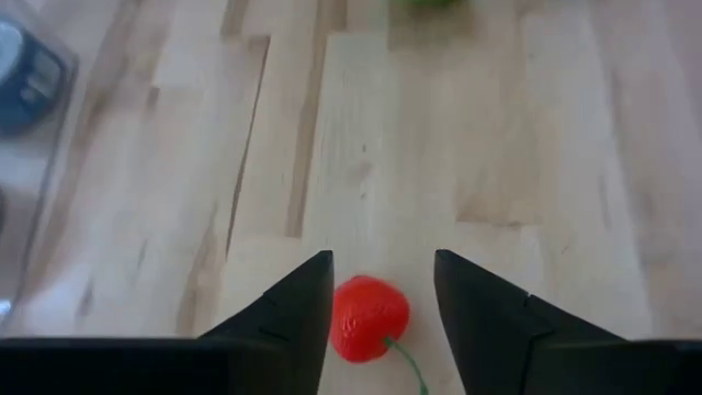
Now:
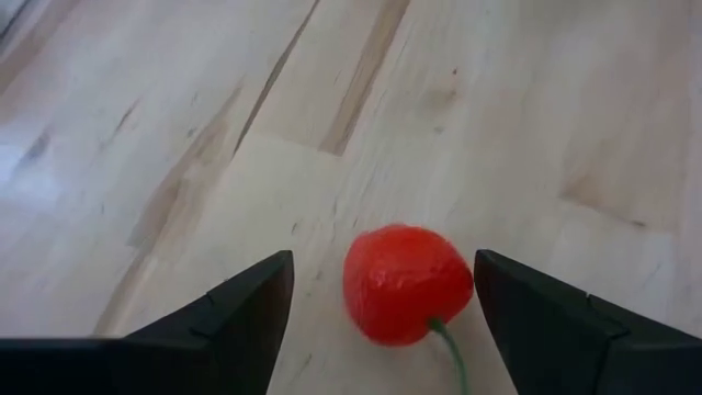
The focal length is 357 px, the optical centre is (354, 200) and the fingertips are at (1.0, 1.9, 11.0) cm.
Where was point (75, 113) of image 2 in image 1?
[105, 261]
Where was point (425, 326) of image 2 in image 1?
[384, 345]
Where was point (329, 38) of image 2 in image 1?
[269, 149]
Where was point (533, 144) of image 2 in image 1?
[431, 185]
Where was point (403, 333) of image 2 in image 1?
[371, 352]
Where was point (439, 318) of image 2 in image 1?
[392, 338]
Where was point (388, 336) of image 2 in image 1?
[362, 357]
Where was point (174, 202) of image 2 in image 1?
[196, 305]
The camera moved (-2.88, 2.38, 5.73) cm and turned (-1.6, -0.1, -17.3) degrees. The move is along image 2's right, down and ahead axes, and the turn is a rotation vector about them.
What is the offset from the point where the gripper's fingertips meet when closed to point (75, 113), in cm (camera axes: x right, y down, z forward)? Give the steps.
Same point in image 1: (105, 261)
Lens distortion: small
With the camera's turn undone = (105, 261) rotated by (1.6, 0.1, 17.3) degrees = (101, 175)
Parallax in y = 175 - 113 = 62 px
Pixels from centre = 175 - 200 = -25 px
Depth = (focal length · move down - pixels from centre · move ahead) / parallax = (357 · 2.38 - (-25) · 5.73) / 62 = (849.66 - (-143.25)) / 62 = 992.91 / 62 = 16.0 cm
Right of the camera ≈ -12.7 cm
Down from the camera ≈ -4.0 cm
Offset = (right, down, depth) - fingertips = (-12.7, -4.0, 16.0) - (1.0, 1.9, 11.0) = (-13.7, -5.9, 5.0) cm
Is that point where the fingertips would close? no
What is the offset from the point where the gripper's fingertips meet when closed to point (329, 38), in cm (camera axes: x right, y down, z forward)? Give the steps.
Same point in image 1: (269, 149)
Lens distortion: small
With the camera's turn undone = (269, 149) rotated by (1.6, 0.1, 17.3) degrees = (290, 116)
Parallax in y = 116 - 38 = 78 px
Pixels from centre = 116 - 200 = -84 px
Depth = (focal length · move down - pixels from centre · move ahead) / parallax = (357 · 2.38 - (-84) · 5.73) / 78 = (849.66 - (-481.32)) / 78 = 1330.98 / 78 = 17.1 cm
Right of the camera = (x - centre x) · depth / focal length = (329 - 354) · 17.1 / 357 = -1.2 cm
Down from the camera = (y - centre y) · depth / focal length = (38 - 200) · 17.1 / 357 = -7.8 cm
Offset = (right, down, depth) - fingertips = (-1.2, -7.8, 17.1) - (1.0, 1.9, 11.0) = (-2.2, -9.7, 6.1) cm
Is that point where the fingertips would close? no
